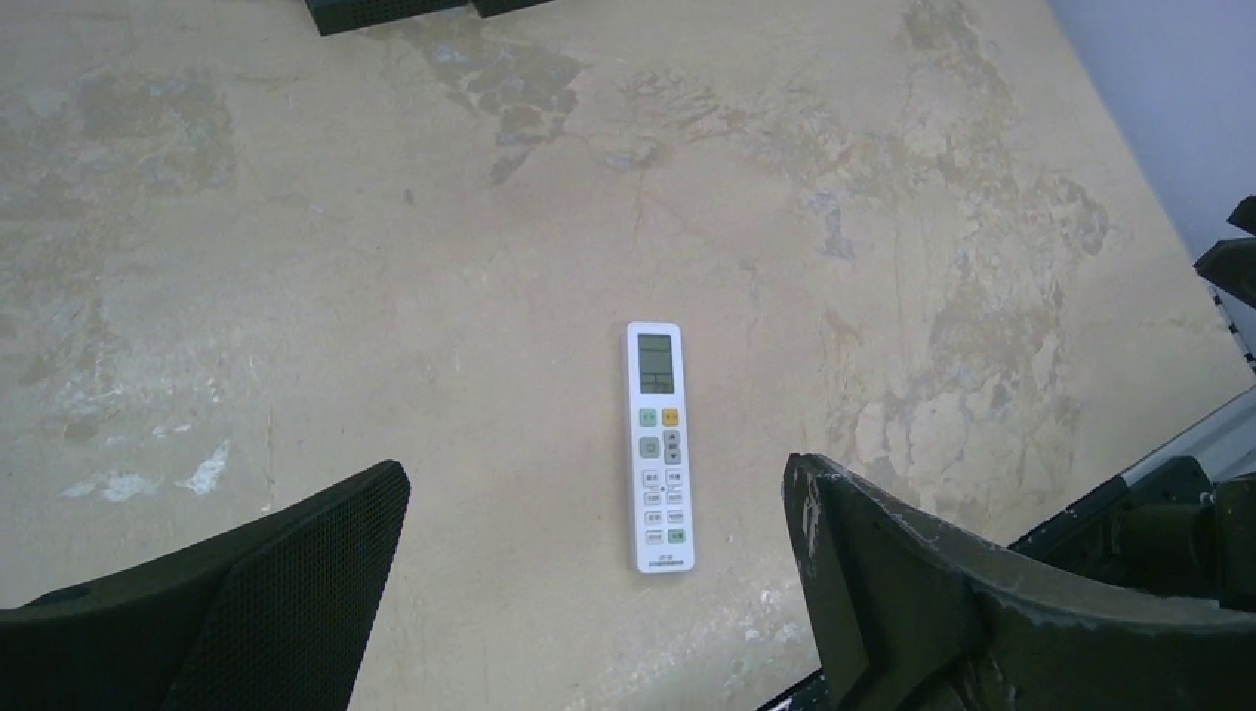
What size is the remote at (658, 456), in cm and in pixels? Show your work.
Real span: about 14.8 cm
Edges: (652, 324), (665, 572)
Span in pixels = sqrt((665 - 652)^2 + (572 - 324)^2) = 248 px
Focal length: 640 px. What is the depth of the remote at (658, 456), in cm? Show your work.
Distance from the camera = focal length * real span / span in pixels = 640 * 14.8 / 248 = 38.2 cm
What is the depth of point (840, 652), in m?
0.11
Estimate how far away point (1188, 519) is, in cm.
41.2
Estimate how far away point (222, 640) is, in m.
0.08
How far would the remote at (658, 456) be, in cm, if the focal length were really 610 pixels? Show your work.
Distance from the camera = focal length * real span / span in pixels = 610 * 14.8 / 248 = 36.4 cm
